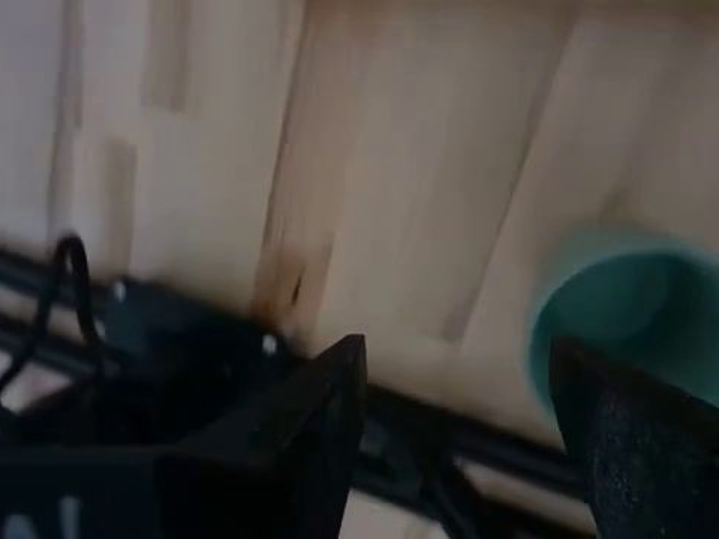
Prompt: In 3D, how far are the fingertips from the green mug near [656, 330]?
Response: 0.208 m

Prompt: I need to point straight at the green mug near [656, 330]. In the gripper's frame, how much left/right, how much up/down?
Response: 0.124 m right; 0.068 m down

